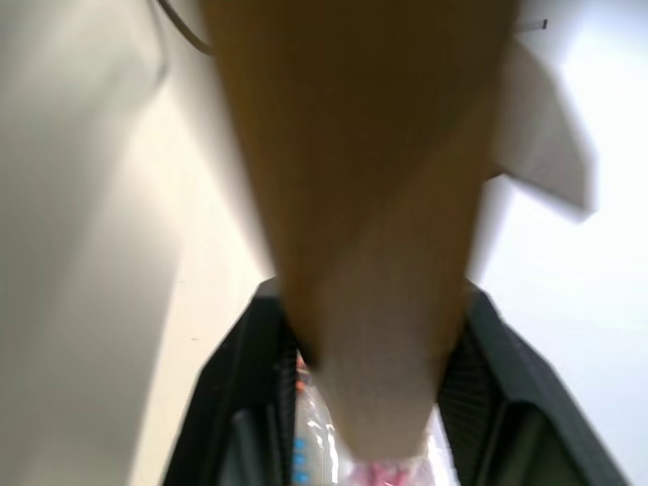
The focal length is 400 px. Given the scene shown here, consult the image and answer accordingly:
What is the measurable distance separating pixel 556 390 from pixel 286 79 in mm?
59

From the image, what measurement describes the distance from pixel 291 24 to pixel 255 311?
0.045m

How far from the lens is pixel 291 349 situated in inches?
2.56

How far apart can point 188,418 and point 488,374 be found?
46 mm

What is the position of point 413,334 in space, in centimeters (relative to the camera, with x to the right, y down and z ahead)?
(1.5, 1.5, 6.3)

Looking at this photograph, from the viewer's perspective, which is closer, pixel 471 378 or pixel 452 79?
pixel 452 79

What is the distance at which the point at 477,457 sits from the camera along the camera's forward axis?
0.206 feet

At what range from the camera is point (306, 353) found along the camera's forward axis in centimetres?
6.9

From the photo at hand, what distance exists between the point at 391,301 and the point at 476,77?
31mm

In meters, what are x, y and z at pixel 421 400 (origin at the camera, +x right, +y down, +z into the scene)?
(0.020, 0.031, 0.078)

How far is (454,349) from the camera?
6.6cm

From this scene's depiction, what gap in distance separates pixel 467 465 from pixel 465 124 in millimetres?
55

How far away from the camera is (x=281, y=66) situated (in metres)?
0.041

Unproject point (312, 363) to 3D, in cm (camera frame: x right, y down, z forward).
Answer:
(-0.1, 2.1, 7.0)

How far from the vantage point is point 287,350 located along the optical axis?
63 mm

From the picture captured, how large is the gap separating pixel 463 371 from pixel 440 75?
4.6 cm

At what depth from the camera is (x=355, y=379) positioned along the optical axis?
0.072m

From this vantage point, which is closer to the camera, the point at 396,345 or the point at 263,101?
the point at 263,101

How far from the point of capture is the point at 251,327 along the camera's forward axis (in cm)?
6.5

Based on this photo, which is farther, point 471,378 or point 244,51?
point 471,378

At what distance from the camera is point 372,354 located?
67 millimetres
